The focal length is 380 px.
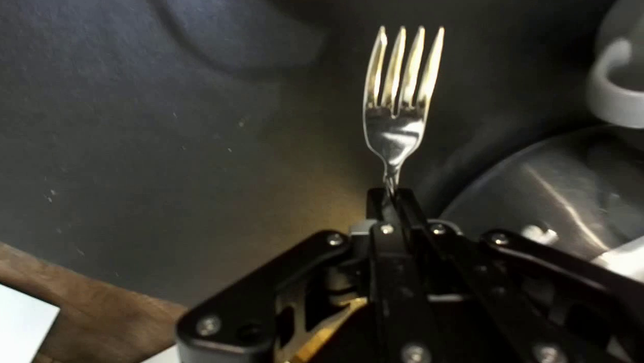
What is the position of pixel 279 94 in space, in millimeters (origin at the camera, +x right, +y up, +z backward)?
(-25, 51, -221)

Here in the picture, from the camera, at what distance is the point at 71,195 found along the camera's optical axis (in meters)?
0.243

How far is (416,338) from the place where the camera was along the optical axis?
0.072m

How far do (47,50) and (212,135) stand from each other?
0.297ft

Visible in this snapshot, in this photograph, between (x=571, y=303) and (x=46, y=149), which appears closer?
(x=571, y=303)

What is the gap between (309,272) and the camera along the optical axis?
0.105m

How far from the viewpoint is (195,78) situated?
211mm

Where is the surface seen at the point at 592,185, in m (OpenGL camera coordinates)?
(0.168, -0.003, -0.233)

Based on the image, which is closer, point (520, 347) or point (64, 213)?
point (520, 347)

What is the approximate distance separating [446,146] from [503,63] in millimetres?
61

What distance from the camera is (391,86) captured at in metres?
0.158

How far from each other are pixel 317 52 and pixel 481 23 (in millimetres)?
94

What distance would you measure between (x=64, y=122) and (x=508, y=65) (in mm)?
262

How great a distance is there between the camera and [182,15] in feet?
0.629

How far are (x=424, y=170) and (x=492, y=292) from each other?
18.3cm

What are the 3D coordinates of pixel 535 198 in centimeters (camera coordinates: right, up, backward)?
(13.6, -1.1, -23.9)

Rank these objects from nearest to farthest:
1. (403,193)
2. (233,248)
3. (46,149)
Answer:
1. (403,193)
2. (46,149)
3. (233,248)

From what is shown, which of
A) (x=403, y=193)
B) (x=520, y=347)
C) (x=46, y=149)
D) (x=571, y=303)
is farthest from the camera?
(x=46, y=149)

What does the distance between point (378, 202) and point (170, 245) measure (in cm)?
18.4

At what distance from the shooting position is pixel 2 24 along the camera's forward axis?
18.5 cm

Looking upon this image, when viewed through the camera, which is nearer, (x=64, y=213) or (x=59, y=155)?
(x=59, y=155)

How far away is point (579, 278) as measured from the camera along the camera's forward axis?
0.328 feet

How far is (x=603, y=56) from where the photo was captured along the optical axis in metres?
0.196
